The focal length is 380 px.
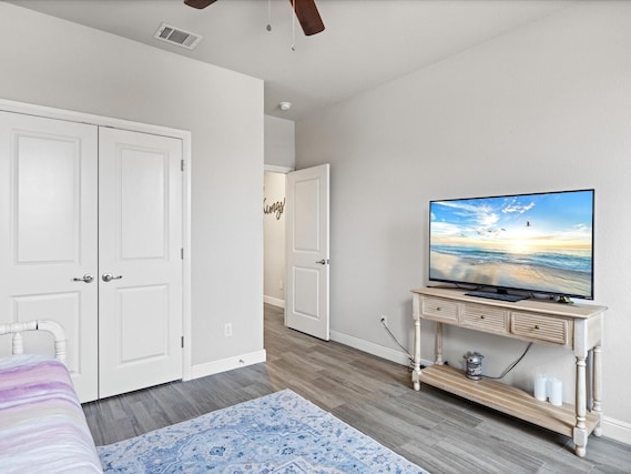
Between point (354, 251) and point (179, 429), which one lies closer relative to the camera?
point (179, 429)

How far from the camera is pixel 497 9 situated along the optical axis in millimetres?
2529

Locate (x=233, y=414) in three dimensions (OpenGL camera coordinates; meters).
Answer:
(-0.56, -1.22, -2.61)

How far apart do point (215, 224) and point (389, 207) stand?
1.69 meters

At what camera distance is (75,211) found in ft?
9.10

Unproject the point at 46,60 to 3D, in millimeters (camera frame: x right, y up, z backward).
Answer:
(-1884, 1233, -2672)

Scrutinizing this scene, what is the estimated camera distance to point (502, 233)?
8.59 ft

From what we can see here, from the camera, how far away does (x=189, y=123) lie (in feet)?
10.8

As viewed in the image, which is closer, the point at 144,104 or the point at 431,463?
the point at 431,463

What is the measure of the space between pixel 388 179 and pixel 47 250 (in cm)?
291

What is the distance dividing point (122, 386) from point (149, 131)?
2.03 m

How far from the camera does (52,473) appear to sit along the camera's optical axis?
904 mm

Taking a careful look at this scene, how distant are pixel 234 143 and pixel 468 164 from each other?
210cm

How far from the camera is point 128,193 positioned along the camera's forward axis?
2.99m

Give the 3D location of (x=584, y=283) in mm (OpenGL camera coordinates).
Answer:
(1607, -278, -2213)

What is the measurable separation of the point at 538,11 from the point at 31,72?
349 cm

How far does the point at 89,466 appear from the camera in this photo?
0.97 metres

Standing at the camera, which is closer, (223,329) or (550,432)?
(550,432)

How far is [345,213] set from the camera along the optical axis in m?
4.29

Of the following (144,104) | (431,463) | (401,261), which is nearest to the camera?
(431,463)

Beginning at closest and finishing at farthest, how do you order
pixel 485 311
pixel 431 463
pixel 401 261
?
pixel 431 463, pixel 485 311, pixel 401 261

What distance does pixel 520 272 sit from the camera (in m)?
2.51

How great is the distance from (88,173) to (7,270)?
828 millimetres
